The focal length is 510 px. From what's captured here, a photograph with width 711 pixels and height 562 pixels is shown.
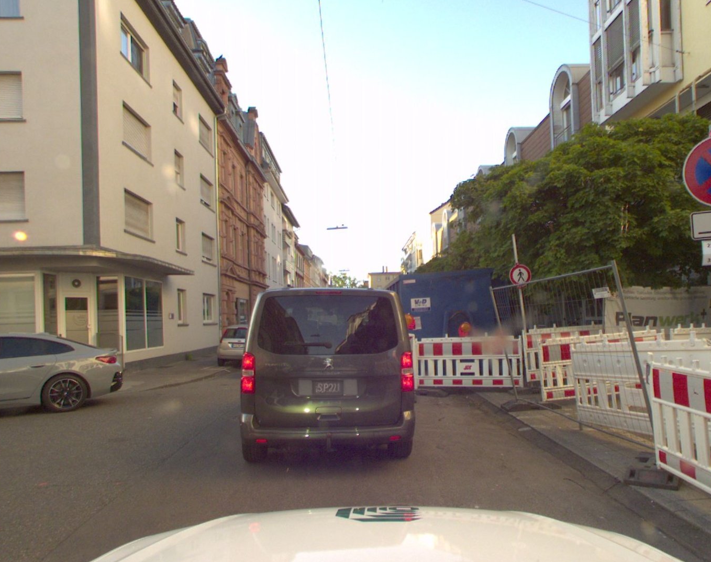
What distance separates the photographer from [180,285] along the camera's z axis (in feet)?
68.1

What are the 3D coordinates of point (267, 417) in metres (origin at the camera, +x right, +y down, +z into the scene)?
(-0.87, 1.35, 5.03)

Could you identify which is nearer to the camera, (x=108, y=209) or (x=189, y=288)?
(x=108, y=209)

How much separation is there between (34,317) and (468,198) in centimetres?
1182

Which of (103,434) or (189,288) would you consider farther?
(189,288)

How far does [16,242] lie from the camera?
1406 centimetres

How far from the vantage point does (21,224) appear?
1413 centimetres

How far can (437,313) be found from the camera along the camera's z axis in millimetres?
11693

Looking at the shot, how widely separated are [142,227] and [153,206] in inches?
41.5

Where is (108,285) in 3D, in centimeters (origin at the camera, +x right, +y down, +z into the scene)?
(-930, 23, 1945)

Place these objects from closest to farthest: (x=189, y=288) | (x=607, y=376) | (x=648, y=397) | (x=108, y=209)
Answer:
(x=648, y=397) < (x=607, y=376) < (x=108, y=209) < (x=189, y=288)

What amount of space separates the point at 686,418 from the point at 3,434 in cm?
854

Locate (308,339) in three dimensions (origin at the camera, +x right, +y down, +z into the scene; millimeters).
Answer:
(-474, 594, 5159)

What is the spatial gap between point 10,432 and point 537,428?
24.7 ft

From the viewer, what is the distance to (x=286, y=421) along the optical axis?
5019 millimetres

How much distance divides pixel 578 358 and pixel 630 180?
13.7ft

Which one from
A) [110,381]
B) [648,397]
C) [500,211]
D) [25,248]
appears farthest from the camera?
[25,248]

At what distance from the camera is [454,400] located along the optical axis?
9.68 metres

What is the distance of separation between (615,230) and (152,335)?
48.5 ft

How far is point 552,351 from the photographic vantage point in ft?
26.4

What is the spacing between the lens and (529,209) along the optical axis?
11645 mm

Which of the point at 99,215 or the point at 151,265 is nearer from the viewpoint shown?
the point at 99,215

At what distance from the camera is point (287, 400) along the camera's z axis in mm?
5053
